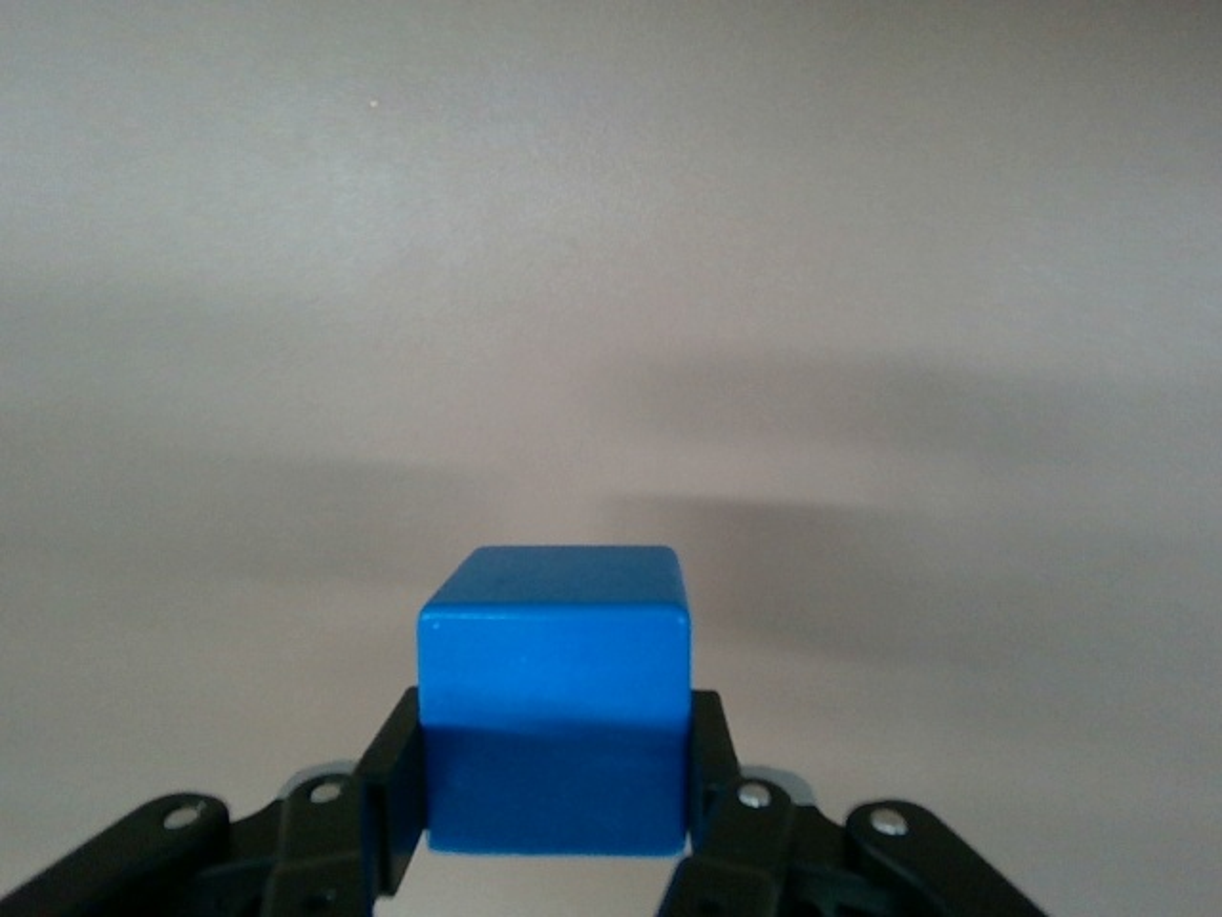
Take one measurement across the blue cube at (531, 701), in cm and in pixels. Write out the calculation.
Actual size: about 5.0 cm
Edge pixels: (419, 701), (688, 701)
Size in the image = 688 - 419 = 269 px
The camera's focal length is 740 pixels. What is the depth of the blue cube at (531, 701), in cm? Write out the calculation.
Depth = focal length * actual size / size in the image = 740 * 5.0 / 269 = 13.8 cm
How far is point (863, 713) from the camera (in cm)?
31.5
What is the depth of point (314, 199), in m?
0.281
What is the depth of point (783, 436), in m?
0.290
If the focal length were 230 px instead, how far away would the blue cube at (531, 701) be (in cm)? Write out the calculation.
Depth = focal length * actual size / size in the image = 230 * 5.0 / 269 = 4.3 cm
